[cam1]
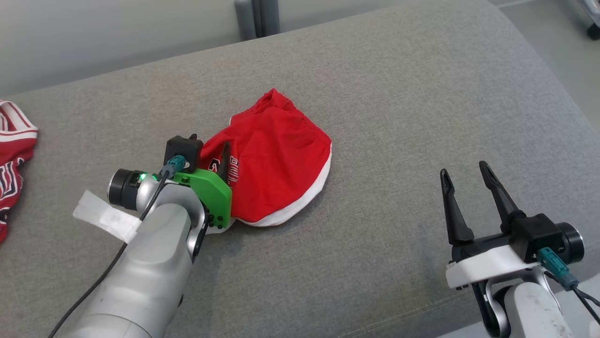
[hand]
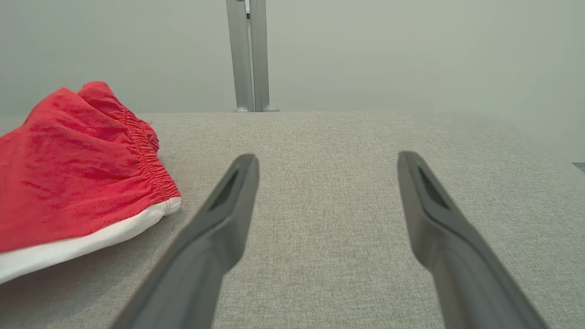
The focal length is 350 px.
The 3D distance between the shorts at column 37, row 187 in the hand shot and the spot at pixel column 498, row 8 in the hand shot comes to 808 mm.
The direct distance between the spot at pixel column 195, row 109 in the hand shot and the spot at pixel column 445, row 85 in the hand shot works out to 561 mm.
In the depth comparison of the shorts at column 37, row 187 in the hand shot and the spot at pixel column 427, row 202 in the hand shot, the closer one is the spot at pixel column 427, row 202 in the hand shot.
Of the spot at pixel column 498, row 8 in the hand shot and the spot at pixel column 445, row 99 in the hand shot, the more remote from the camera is the spot at pixel column 445, row 99 in the hand shot.
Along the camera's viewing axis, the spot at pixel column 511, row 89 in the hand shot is 772 mm out.
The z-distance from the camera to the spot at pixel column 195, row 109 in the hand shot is 781 mm.
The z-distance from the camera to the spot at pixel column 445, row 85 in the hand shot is 767 mm.
